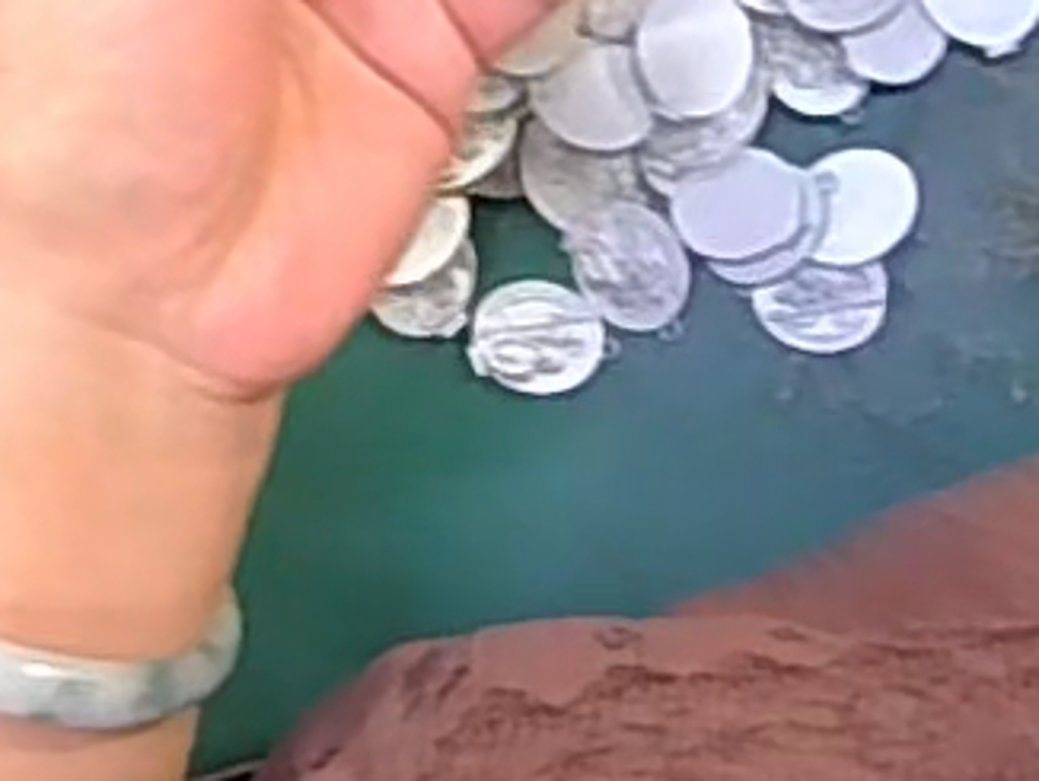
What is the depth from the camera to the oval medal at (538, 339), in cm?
35.9
